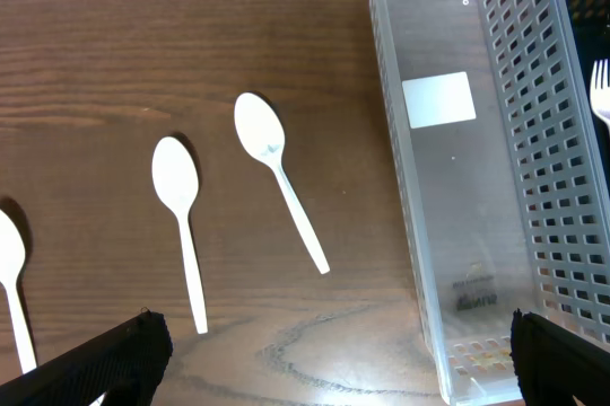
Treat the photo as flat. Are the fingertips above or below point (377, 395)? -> above
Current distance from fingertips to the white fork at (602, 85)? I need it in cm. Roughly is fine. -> 36
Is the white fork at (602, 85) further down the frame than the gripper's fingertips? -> no
